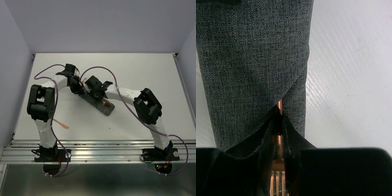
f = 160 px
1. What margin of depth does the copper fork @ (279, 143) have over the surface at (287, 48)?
about 0.024m
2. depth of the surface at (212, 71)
about 0.113m
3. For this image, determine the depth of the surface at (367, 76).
about 0.181m
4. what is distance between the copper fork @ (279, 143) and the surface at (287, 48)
about 0.082m
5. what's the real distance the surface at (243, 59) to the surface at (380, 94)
about 0.163m
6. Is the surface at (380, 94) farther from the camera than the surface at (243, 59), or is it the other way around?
the surface at (380, 94)
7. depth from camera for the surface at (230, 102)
about 0.124m
